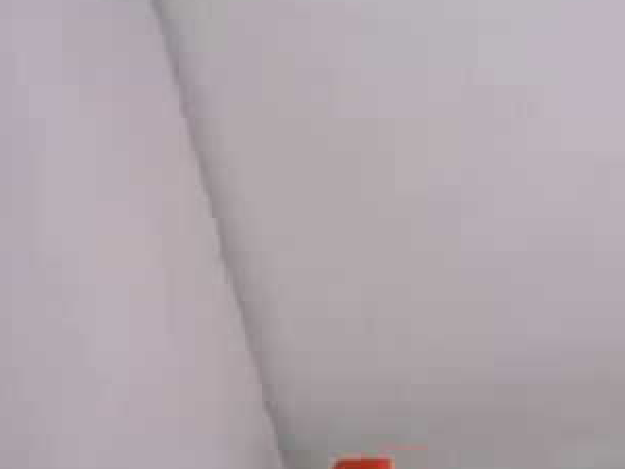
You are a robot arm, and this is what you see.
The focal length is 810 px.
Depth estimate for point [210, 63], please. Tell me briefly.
About 37.1 inches.
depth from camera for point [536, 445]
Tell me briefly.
36.6 inches from the camera.
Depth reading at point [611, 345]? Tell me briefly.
Roughly 35.1 inches from the viewpoint.
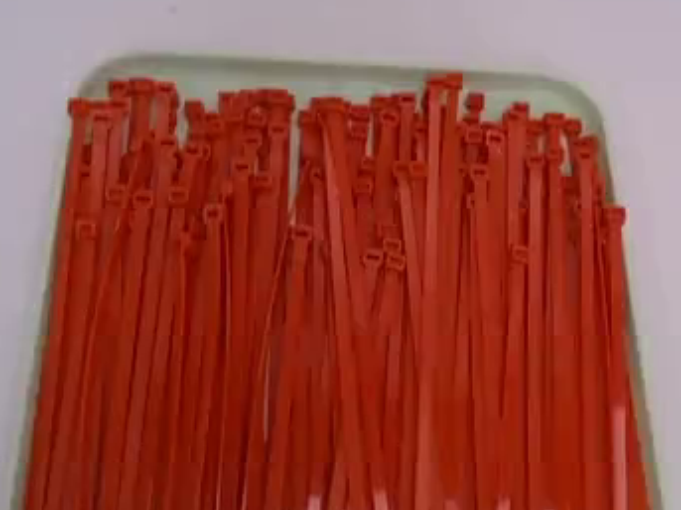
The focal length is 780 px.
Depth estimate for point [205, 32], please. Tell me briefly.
About 16.5 inches.
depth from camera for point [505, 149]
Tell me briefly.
15.2 inches from the camera.
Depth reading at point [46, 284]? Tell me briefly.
Roughly 13.7 inches from the viewpoint.
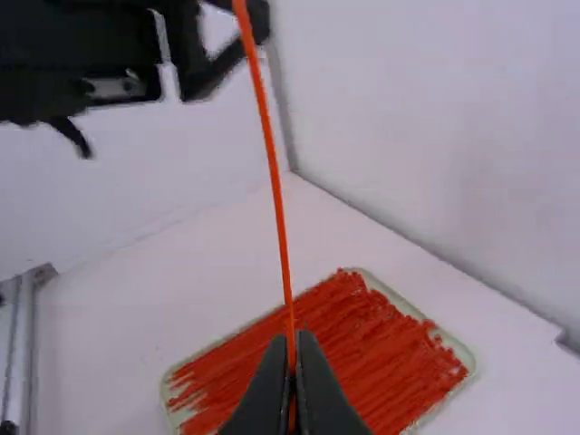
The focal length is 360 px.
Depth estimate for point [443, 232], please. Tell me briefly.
About 24.9 inches.
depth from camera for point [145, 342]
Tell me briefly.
22.7 inches from the camera.
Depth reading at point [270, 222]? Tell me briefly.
Roughly 31.8 inches from the viewpoint.
